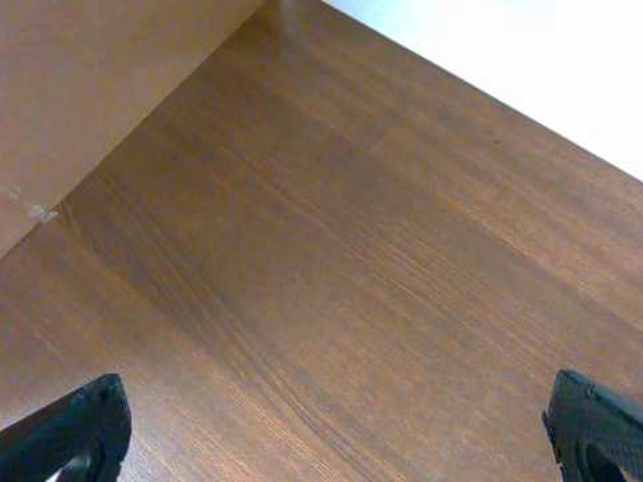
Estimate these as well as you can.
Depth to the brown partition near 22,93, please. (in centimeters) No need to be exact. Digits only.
41

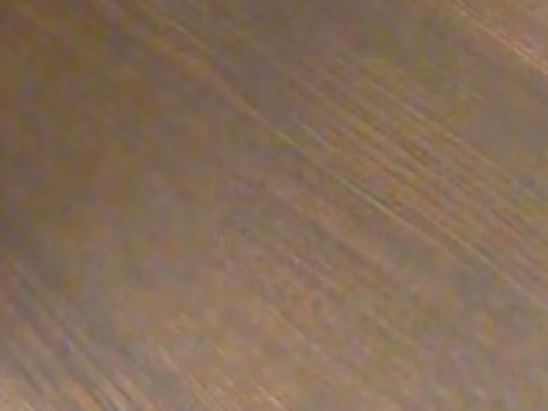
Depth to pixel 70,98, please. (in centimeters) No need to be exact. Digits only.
47

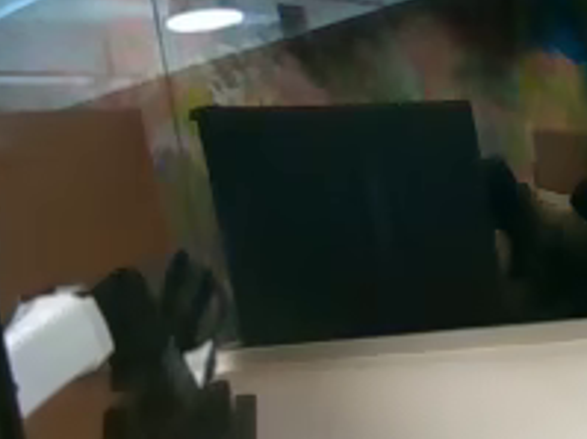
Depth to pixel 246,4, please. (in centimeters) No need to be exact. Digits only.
148

